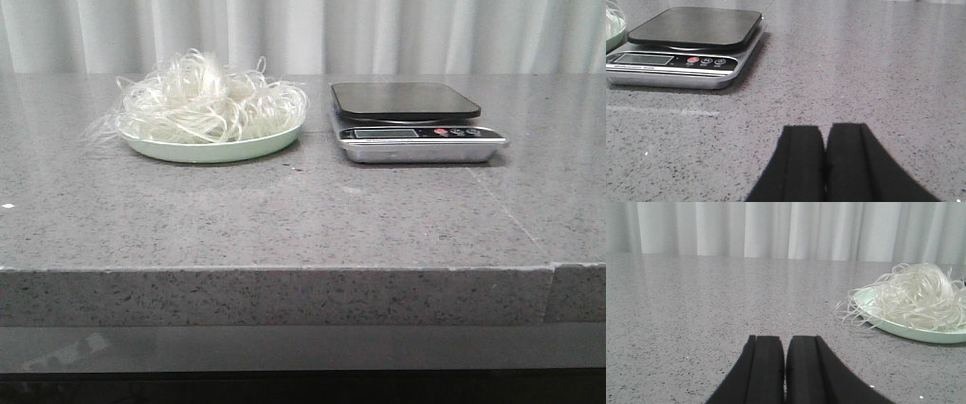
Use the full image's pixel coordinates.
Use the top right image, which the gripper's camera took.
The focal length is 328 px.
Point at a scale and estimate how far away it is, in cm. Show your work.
Position in the image: (686, 44)
Endpoints: (624, 44), (751, 50)
Size in pixels = √((751 − 624)² + (50 − 44)²) = 127 px
Actual size ≈ 14.9 cm
Depth = focal length × actual size ÷ size in pixels = 328 × 14.9 ÷ 127 = 38.5 cm
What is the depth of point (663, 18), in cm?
44.1
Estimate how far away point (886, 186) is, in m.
0.075
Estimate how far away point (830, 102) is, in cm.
33.3
